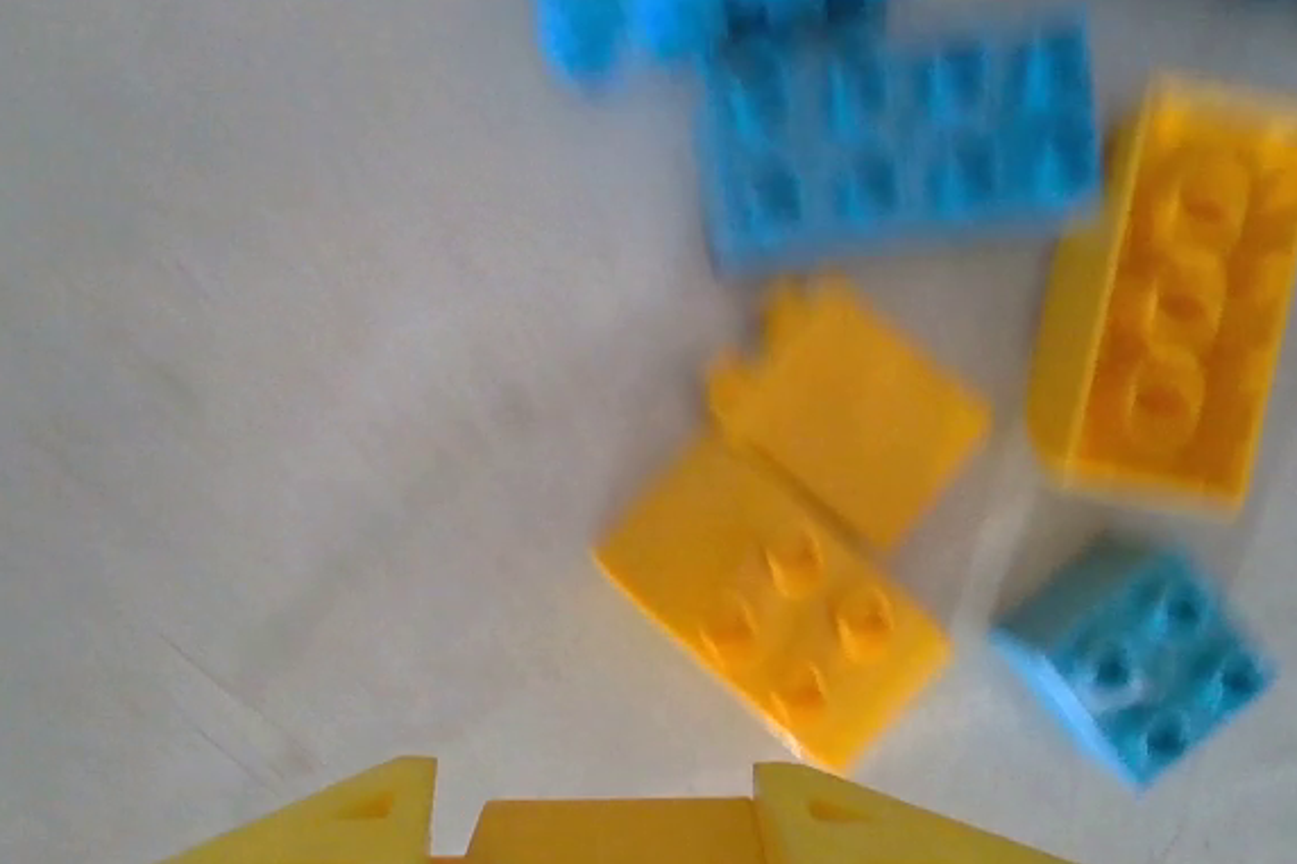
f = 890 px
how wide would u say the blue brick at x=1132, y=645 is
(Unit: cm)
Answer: approx. 3.3 centimetres
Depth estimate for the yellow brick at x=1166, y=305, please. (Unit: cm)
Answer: approx. 14.8 centimetres
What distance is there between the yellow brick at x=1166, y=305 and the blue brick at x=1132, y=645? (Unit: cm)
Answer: approx. 5.8 centimetres
